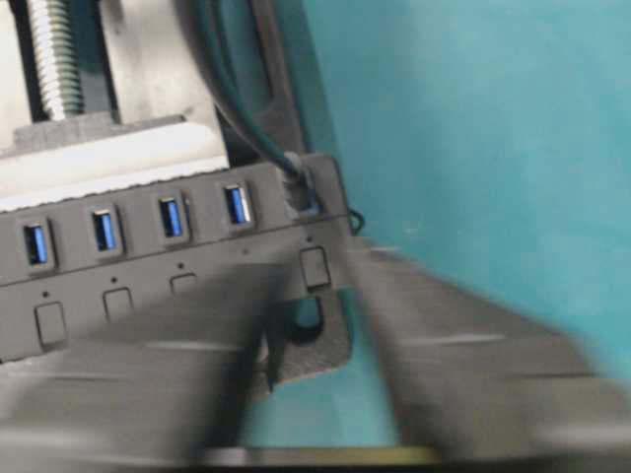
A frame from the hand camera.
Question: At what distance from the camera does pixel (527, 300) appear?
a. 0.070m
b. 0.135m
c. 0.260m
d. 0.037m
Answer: c.

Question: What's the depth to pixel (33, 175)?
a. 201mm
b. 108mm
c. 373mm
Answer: a.

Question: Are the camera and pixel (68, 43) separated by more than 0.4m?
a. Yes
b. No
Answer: b.

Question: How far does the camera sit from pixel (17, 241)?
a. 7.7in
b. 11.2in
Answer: a.

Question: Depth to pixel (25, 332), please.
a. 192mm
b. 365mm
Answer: a.

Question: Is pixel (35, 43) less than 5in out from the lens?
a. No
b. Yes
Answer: a.

